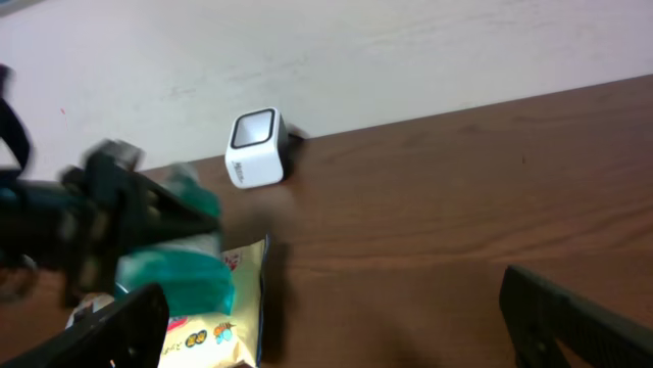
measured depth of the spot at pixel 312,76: 54.4 cm.
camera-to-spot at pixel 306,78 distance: 54.7 cm.
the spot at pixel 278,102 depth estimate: 58.0 cm.
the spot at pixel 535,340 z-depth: 8.2 cm.
